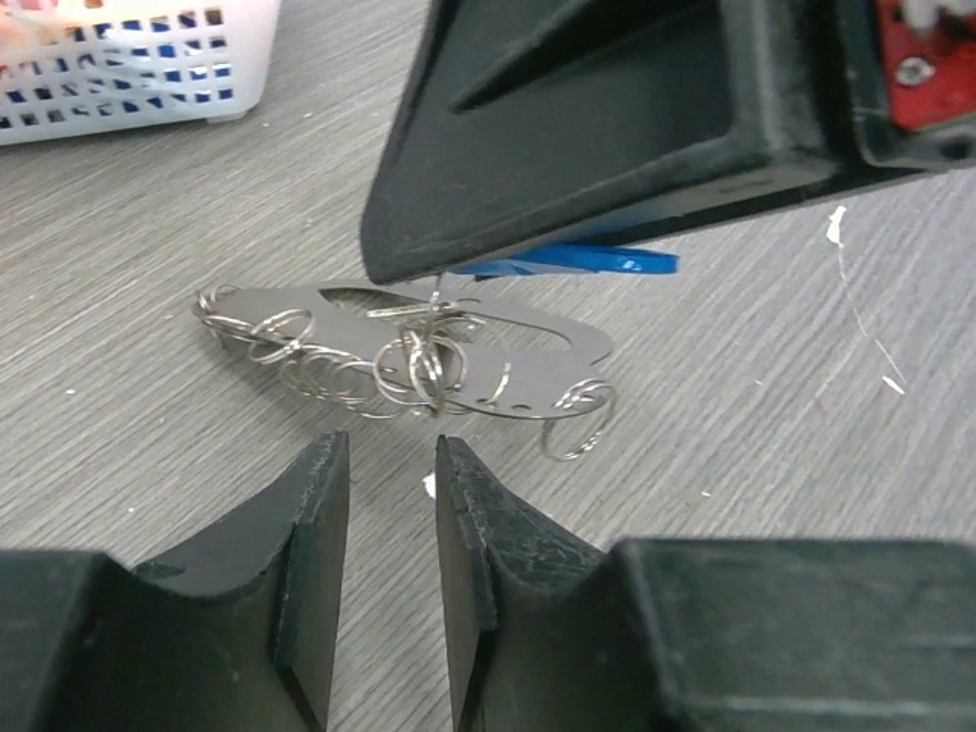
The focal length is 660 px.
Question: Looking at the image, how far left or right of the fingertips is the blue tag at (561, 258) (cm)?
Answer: 2.6 centimeters to the right.

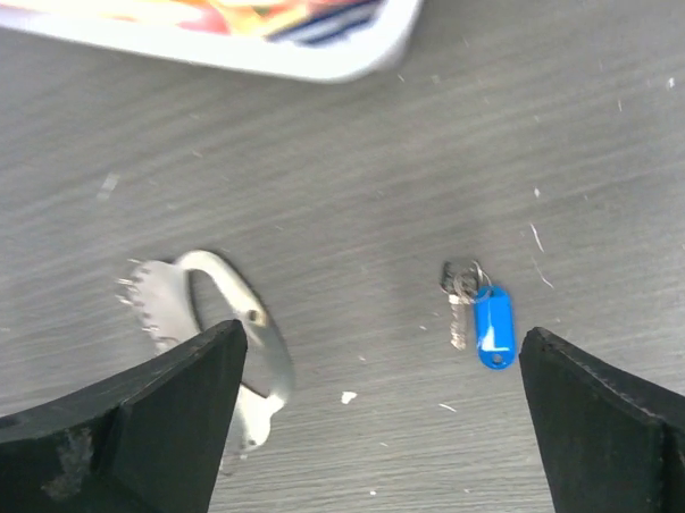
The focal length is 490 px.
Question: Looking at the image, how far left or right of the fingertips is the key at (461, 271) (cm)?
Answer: 4.6 centimeters to the right.

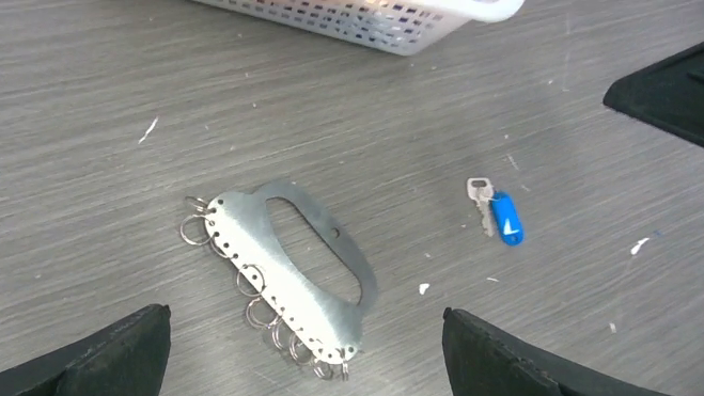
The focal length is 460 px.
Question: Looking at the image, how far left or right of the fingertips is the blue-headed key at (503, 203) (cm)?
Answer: 16.7 centimeters to the right.

